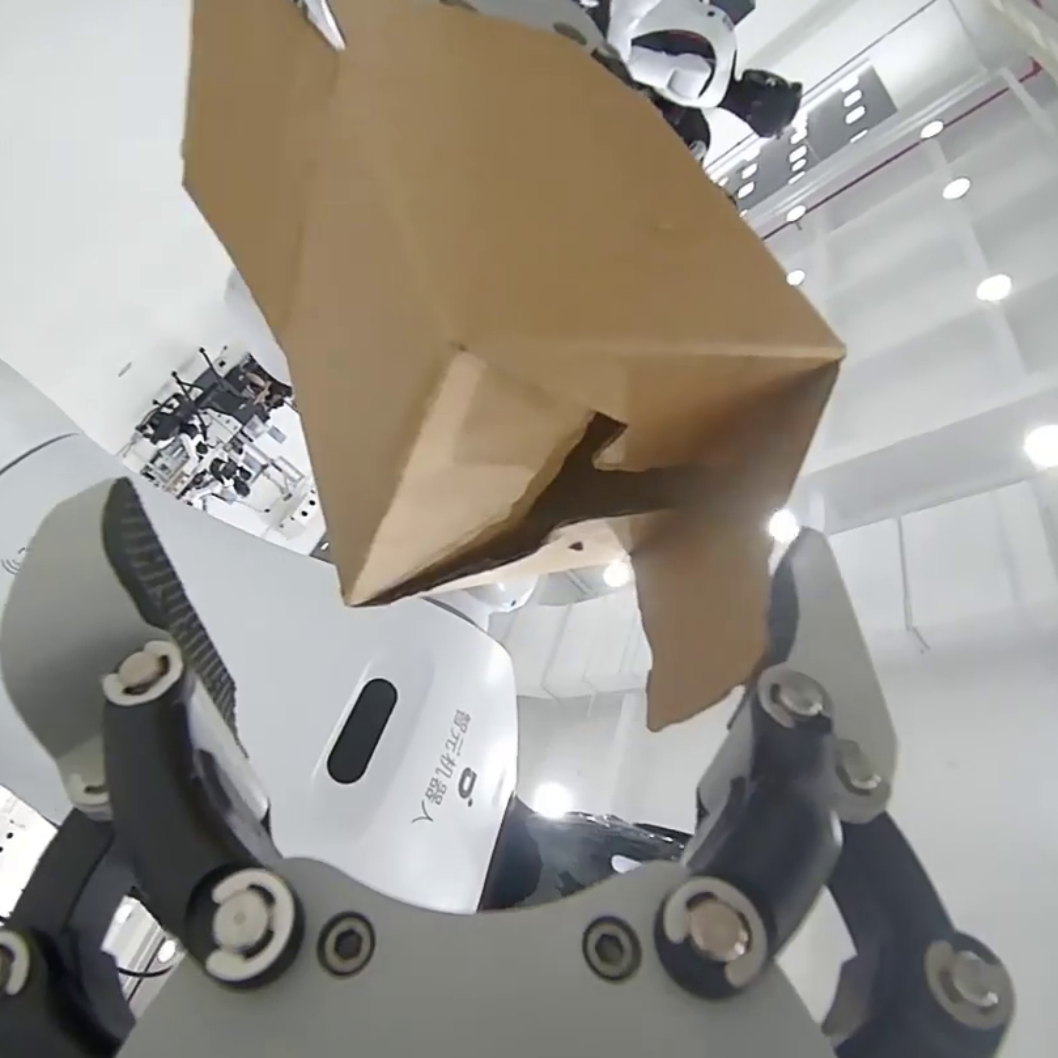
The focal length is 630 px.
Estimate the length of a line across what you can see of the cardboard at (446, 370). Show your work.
Actual size ≈ 14.0 cm
Opposite edges: (362, 603), (568, 39)
Size in pixels = √((568 - 362)² + (603 - 39)²) = 600 px
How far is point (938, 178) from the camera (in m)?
6.413
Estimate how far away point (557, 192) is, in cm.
10.7
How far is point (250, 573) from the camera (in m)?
0.424
